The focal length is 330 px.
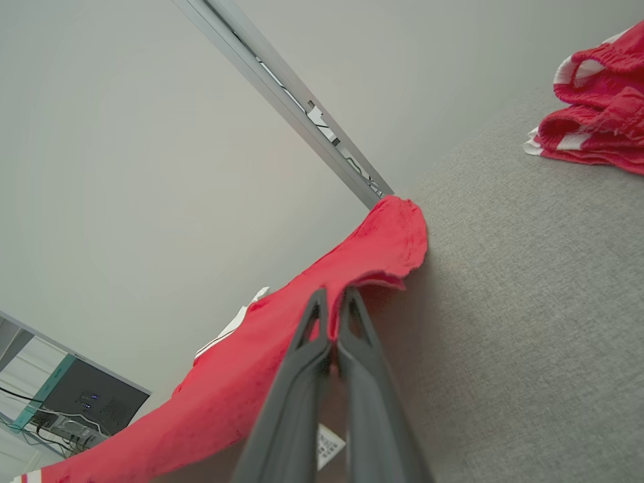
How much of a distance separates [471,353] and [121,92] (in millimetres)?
771

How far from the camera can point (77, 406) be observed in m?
1.328

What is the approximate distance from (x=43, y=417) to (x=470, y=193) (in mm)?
1743

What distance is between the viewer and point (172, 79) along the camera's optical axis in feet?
2.166

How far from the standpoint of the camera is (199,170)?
738mm

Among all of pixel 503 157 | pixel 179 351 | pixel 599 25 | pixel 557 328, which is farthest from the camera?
pixel 179 351

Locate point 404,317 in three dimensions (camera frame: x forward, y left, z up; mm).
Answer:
(239, -61, -56)

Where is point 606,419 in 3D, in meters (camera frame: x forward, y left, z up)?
(0.121, -0.114, -0.071)

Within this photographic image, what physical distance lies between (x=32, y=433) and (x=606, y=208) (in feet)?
6.288

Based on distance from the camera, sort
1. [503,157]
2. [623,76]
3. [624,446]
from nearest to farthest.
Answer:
[624,446] < [623,76] < [503,157]

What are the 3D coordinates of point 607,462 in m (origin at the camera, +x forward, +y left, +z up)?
(0.112, -0.108, -0.083)

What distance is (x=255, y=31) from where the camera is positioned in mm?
625

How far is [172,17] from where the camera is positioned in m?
0.615

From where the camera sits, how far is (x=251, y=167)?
73.0 centimetres

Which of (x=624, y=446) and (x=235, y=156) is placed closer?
(x=624, y=446)

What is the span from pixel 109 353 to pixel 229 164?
0.742 m

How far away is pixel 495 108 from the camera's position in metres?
0.645

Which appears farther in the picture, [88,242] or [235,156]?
[88,242]

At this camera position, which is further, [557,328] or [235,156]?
[235,156]

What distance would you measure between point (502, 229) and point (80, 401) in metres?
1.740

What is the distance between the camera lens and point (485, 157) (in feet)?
1.058

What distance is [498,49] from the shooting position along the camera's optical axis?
0.601 meters

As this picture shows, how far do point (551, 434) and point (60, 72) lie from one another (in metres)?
0.899
